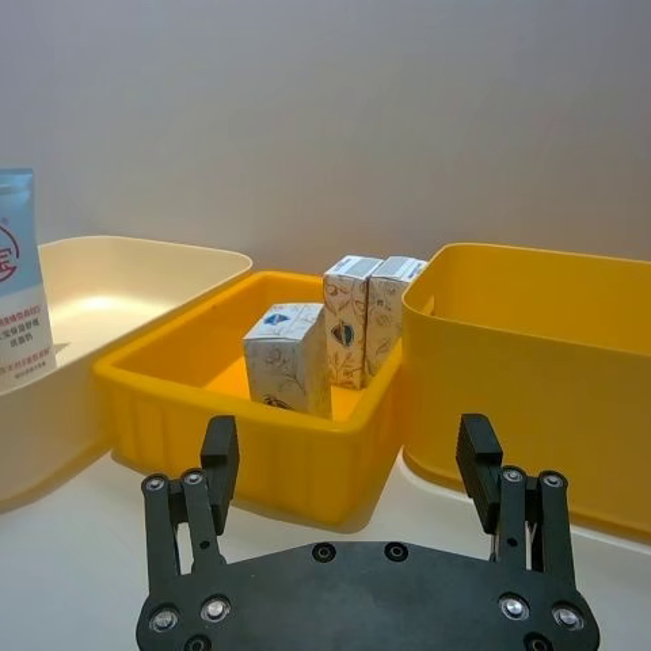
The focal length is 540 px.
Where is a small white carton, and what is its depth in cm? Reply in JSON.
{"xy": [388, 281], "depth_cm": 41.2}
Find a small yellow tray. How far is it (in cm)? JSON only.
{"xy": [316, 468], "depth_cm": 29.5}
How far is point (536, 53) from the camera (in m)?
0.41
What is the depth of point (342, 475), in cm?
29.4
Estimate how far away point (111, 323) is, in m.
0.58
